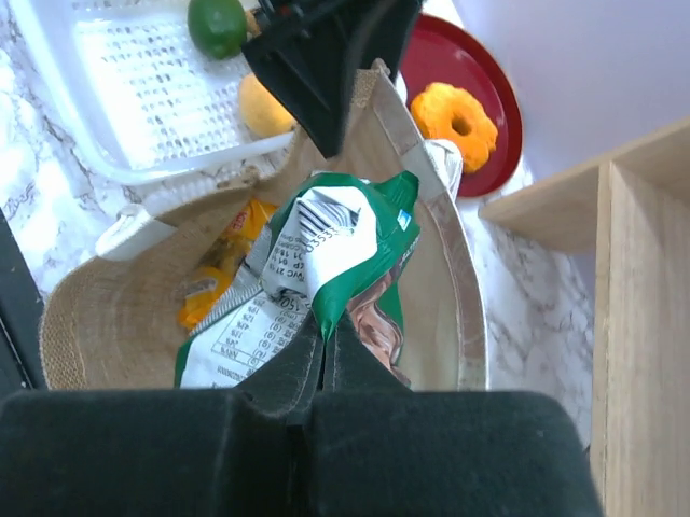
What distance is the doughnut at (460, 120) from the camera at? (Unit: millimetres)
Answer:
620
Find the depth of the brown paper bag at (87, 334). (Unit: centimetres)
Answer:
28.2
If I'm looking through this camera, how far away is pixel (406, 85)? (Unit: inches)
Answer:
25.1
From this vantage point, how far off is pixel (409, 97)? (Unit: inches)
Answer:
24.9
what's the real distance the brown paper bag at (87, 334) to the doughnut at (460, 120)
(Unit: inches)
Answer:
21.4
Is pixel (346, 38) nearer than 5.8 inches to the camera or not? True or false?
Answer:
False
